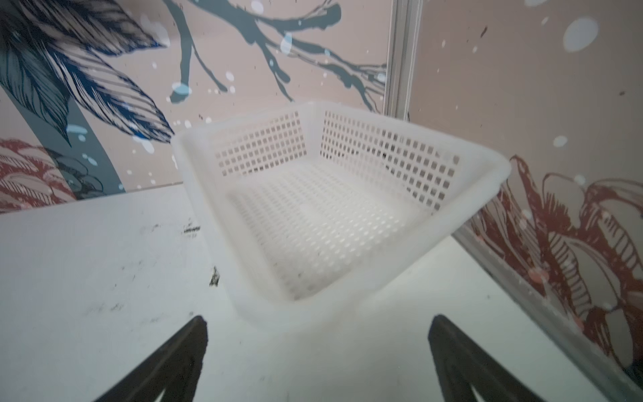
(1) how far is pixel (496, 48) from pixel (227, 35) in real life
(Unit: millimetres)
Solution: 391 mm
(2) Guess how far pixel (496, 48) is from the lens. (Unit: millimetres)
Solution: 261 mm
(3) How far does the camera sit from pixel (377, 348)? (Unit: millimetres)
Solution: 191 mm
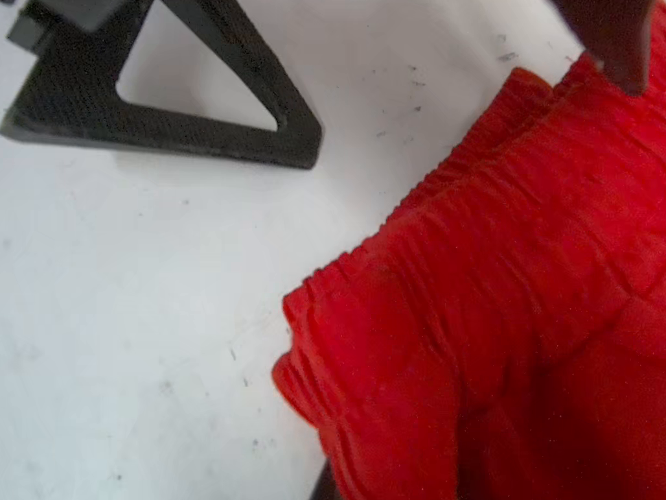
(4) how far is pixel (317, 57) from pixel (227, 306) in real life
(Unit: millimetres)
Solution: 95 mm
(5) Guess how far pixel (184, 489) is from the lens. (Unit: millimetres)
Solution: 112 mm
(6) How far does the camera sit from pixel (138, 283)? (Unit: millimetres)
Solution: 129 mm
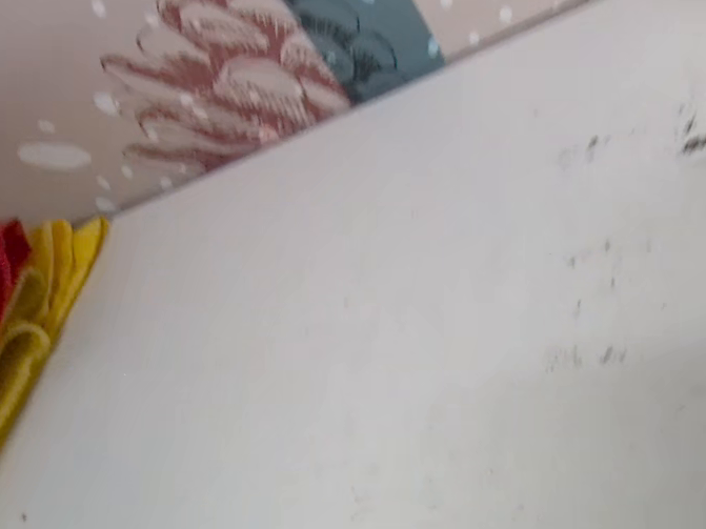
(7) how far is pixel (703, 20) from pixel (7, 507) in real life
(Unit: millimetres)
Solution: 515 mm
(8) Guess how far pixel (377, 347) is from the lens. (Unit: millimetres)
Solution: 378 mm
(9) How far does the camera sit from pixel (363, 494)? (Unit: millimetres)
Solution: 328 mm
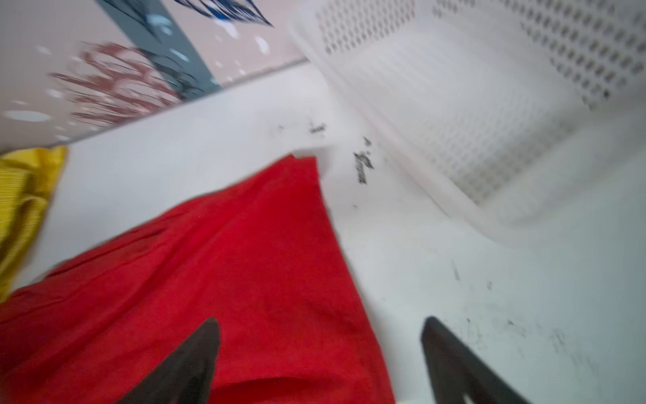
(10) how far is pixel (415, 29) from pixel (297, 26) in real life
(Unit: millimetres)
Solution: 199 mm
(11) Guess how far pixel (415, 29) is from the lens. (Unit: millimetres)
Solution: 361 mm
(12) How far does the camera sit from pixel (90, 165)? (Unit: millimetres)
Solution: 425 mm
